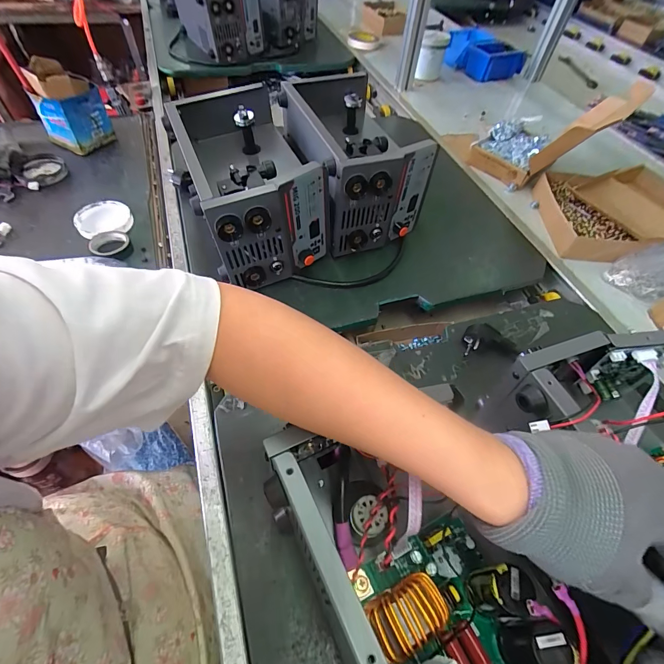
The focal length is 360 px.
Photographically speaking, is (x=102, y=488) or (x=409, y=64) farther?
(x=409, y=64)

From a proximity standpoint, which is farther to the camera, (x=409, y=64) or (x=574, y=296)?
(x=409, y=64)

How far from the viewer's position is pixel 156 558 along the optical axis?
0.373 meters

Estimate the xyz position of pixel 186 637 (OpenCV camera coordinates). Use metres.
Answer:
(-0.137, 0.287, 0.337)

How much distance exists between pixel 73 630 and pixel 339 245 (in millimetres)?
510

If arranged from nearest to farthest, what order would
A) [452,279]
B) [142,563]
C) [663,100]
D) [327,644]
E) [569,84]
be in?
[327,644], [142,563], [452,279], [663,100], [569,84]

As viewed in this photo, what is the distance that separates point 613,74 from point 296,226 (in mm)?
1666

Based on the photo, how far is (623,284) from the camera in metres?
0.606

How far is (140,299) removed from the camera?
222 millimetres

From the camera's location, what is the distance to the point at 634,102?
664 millimetres

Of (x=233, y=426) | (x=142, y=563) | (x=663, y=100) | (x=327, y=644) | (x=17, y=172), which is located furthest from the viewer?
(x=663, y=100)

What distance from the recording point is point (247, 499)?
38.5 centimetres

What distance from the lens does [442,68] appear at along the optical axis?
107.8 cm

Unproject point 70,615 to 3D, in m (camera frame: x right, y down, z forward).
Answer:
(-0.167, 0.181, 0.228)

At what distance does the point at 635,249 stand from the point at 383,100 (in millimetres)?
802

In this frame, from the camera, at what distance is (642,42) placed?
145.9cm

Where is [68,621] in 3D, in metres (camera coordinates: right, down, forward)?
(-0.166, 0.183, 0.226)

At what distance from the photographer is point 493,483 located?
188 millimetres

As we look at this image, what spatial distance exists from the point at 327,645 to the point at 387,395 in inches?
10.57

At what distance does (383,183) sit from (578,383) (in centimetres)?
34.6

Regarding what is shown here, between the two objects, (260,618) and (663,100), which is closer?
(260,618)

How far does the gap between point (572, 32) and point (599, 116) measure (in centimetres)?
127.9

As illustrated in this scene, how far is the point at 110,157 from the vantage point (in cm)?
73.7
